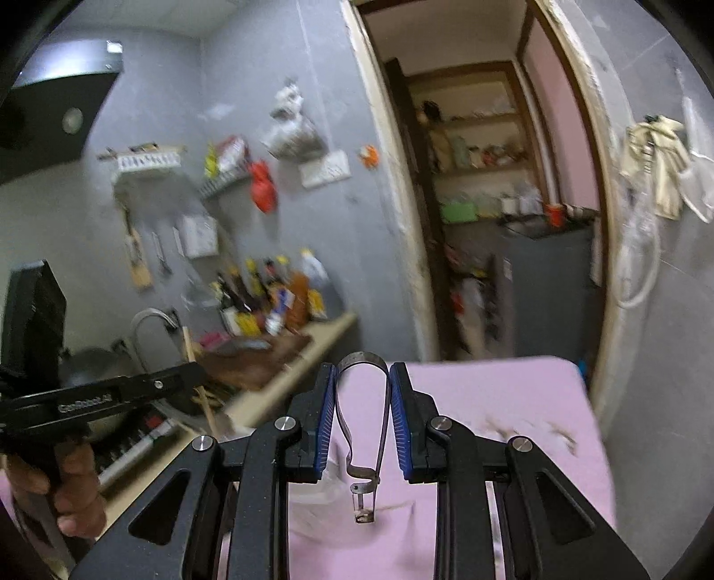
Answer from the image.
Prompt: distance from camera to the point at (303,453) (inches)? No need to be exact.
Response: 3 inches, roughly.

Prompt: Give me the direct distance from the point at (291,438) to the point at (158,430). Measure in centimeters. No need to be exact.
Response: About 55 centimeters apart.

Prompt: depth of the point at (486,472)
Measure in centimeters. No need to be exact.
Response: I'd say 7 centimeters.

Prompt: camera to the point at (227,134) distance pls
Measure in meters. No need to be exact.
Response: That's 0.91 meters.

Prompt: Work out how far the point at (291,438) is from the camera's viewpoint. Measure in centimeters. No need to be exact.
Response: Roughly 8 centimeters.

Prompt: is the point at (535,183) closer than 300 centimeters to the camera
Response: Yes

